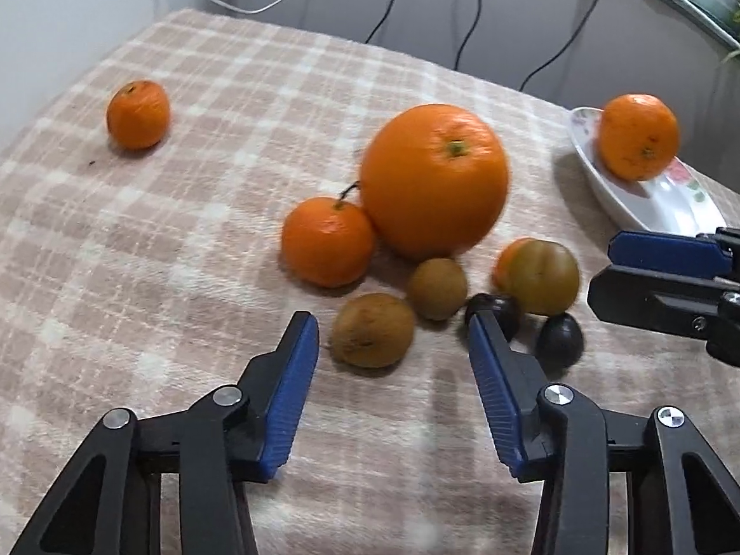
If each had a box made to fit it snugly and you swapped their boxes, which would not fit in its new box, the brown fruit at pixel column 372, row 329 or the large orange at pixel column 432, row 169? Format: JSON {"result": "the large orange"}
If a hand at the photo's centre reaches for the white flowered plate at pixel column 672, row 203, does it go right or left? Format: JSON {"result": "right"}
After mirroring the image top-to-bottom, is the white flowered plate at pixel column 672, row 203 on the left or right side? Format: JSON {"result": "right"}
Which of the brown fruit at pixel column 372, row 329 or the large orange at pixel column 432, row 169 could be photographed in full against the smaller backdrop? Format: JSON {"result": "the brown fruit"}
